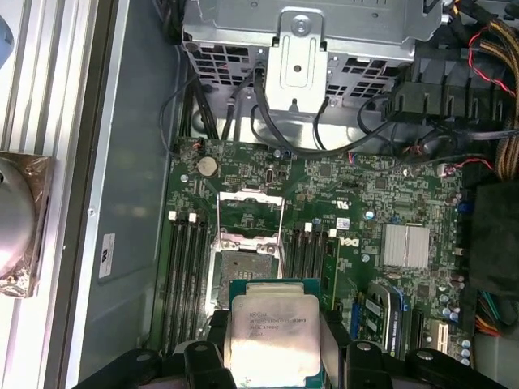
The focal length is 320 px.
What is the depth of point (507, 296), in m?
0.262
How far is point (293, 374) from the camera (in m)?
0.152
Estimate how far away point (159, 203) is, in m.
0.323
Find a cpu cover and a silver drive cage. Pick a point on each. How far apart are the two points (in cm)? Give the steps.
Cpu cover: pixel (249, 212), depth ~ 33.3 cm
Silver drive cage: pixel (296, 49), depth ~ 26.1 cm
Difference across the image ~ 14.2 cm
Depth difference = 33.3 - 26.1 = 7.2 cm
Total distance = sqrt(difference across the image**2 + depth difference**2) = sqrt(14.2**2 + 7.2**2) = 15.9 cm
